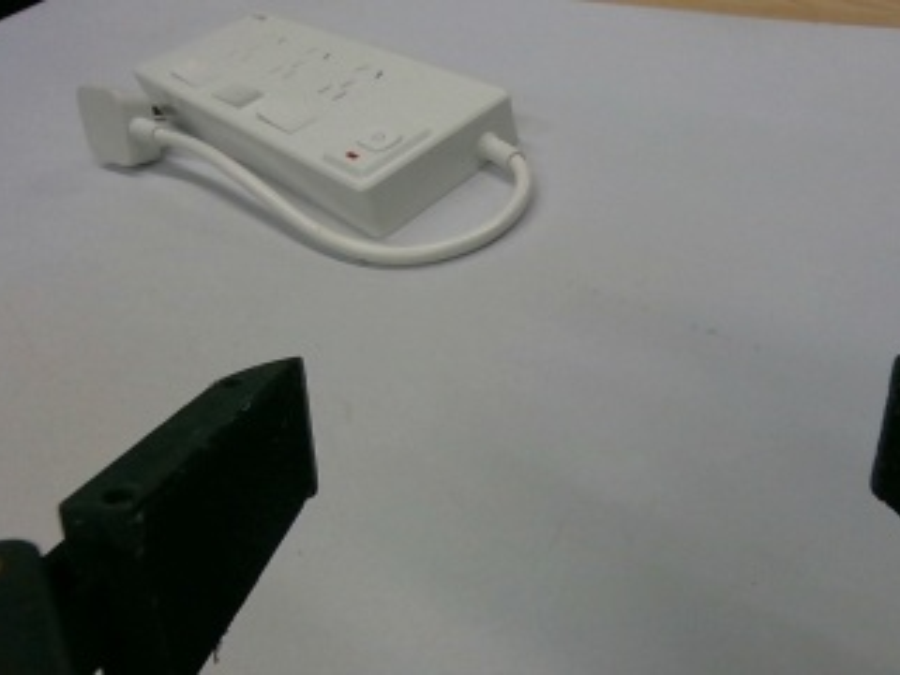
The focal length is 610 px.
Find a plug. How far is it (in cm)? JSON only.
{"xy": [108, 105], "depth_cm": 29.1}
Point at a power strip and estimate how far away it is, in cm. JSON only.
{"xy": [355, 125], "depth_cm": 26.2}
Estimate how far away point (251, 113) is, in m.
0.281
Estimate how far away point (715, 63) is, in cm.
31.3
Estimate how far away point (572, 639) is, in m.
0.140
